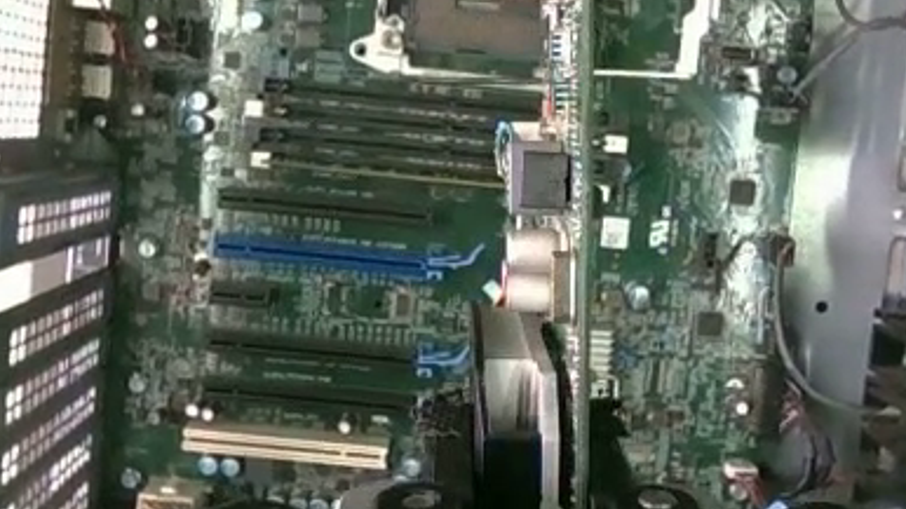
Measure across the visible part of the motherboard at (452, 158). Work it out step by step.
True size ≈ 29.5 cm
Endpoints: (99, 128), (788, 188)
Size in pixels = √((788 - 99)² + (188 - 128)²) = 692 px
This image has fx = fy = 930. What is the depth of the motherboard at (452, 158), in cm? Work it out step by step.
Distance from the camera = focal length · true size / size in pixels = 930 · 29.5 / 692 = 39.6 cm
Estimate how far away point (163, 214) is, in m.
0.393
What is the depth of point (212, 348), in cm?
39.1
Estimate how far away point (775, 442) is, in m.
0.403
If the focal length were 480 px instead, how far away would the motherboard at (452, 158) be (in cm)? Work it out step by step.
Distance from the camera = focal length · true size / size in pixels = 480 · 29.5 / 692 = 20.5 cm
